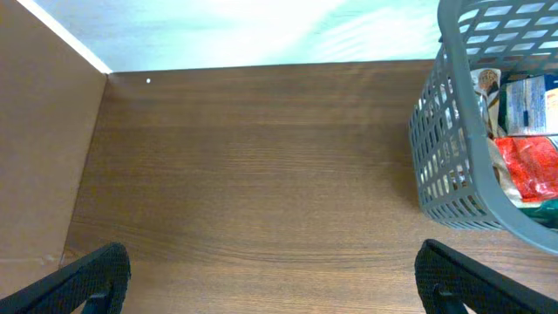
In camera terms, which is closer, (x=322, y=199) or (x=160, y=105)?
(x=322, y=199)

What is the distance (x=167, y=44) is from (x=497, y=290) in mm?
650

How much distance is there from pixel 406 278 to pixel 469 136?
317mm

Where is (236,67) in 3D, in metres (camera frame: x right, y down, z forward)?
(-0.102, -0.207, 0.650)

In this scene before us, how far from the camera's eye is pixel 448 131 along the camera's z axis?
324mm

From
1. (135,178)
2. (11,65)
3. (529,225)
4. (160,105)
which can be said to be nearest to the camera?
(529,225)

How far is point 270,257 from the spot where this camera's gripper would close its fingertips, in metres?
0.439

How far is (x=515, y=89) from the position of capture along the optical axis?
375mm

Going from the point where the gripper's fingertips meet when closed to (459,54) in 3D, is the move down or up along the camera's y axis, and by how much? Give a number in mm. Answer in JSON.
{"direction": "up", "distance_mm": 136}

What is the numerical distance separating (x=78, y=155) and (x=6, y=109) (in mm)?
163

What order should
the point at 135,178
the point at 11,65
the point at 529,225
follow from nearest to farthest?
the point at 529,225
the point at 11,65
the point at 135,178

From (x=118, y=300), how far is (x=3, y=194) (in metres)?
0.539

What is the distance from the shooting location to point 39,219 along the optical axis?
512 millimetres

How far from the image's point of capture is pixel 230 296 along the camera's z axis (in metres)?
0.495

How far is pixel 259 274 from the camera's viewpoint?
0.502 metres

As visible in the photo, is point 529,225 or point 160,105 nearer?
point 529,225

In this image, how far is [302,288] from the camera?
0.487 metres

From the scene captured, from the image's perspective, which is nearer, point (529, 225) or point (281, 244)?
point (529, 225)

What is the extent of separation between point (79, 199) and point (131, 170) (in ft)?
0.399

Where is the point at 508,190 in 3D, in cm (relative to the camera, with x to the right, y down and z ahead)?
(30.1, 4.4, 37.1)

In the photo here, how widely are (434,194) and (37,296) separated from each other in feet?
1.478

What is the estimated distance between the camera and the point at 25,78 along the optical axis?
1.599ft

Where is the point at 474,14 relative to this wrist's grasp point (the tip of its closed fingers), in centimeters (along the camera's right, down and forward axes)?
(24.5, -21.4, 25.7)

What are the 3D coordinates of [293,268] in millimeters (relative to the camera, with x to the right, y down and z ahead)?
(22, 195, 499)

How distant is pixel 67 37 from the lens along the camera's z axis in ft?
1.863

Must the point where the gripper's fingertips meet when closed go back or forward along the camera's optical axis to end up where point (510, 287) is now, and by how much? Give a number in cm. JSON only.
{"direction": "back", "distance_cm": 3.2}

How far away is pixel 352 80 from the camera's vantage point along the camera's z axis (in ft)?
1.984
